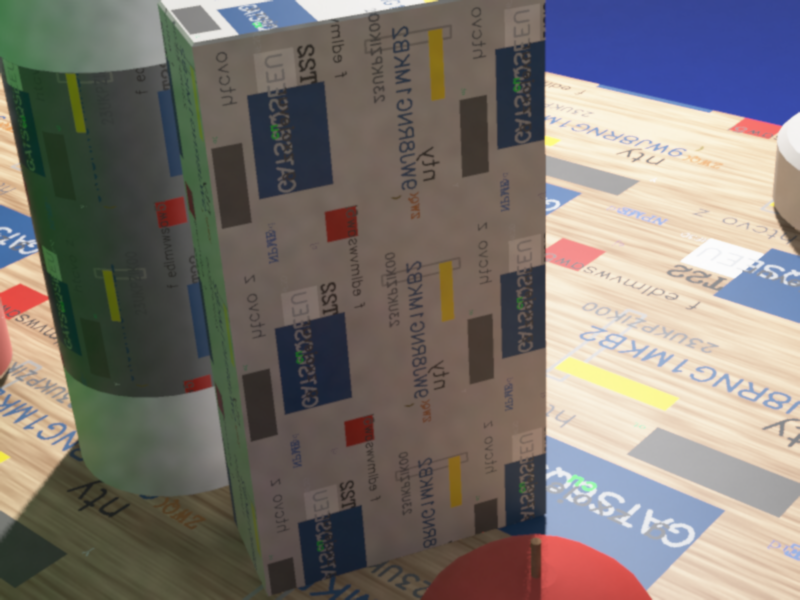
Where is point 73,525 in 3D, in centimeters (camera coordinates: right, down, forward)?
(-10.7, 7.4, 44.4)

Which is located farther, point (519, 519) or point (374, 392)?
point (519, 519)

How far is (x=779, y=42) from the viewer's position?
3423 mm

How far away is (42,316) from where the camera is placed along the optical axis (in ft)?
1.858

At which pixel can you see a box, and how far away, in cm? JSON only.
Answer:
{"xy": [368, 267], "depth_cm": 36.8}

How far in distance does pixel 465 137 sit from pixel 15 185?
0.388 m

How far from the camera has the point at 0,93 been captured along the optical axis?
31.62 inches

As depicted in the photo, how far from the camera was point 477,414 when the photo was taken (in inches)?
15.95

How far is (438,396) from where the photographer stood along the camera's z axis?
15.61 inches

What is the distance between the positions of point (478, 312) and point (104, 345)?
12.3cm

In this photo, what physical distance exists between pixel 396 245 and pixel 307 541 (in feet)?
0.320

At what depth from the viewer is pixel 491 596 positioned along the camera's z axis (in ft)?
1.032

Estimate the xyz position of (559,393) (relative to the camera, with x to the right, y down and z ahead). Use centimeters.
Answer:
(5.8, 3.4, 49.5)

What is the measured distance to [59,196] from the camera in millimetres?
405

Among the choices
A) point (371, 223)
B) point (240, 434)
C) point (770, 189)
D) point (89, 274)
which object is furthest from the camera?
point (770, 189)

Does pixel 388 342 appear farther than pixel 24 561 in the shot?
No

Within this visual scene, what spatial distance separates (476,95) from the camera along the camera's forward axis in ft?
1.167

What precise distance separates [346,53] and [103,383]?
0.157m
